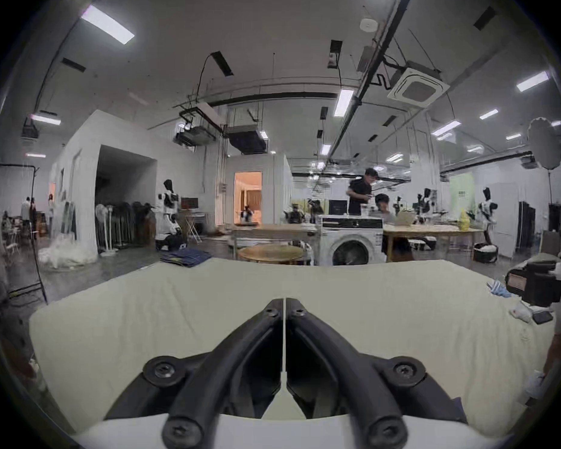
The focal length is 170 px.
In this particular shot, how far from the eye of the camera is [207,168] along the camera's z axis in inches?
227.70

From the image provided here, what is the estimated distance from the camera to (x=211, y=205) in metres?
5.865

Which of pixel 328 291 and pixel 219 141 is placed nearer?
pixel 328 291

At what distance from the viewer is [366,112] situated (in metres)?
5.614

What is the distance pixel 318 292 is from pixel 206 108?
4.482 m

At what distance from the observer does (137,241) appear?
356.1cm

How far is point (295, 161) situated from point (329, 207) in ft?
9.670

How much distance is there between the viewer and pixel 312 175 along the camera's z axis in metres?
8.412

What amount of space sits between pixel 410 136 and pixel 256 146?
6137 millimetres

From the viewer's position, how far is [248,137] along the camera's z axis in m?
5.016

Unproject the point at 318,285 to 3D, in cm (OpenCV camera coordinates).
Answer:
(16.7, 26.9, 71.7)

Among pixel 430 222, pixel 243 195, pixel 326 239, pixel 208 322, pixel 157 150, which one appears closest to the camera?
pixel 208 322

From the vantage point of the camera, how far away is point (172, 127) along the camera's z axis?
4.783m

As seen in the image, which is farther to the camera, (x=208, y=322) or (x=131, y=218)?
(x=131, y=218)

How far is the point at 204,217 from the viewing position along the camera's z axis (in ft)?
19.222

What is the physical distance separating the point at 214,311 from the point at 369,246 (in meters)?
1.379

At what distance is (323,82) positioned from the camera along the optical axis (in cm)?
323.3

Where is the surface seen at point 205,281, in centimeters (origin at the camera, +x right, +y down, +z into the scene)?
(-33.5, 25.6, 69.2)

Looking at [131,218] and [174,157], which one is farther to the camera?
[174,157]

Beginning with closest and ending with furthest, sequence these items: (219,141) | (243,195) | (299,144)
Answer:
(219,141) < (243,195) < (299,144)

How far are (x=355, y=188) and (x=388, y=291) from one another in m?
2.102

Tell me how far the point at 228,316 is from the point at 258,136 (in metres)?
5.632

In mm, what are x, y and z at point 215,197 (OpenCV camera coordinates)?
(-2334, -983, 5877)
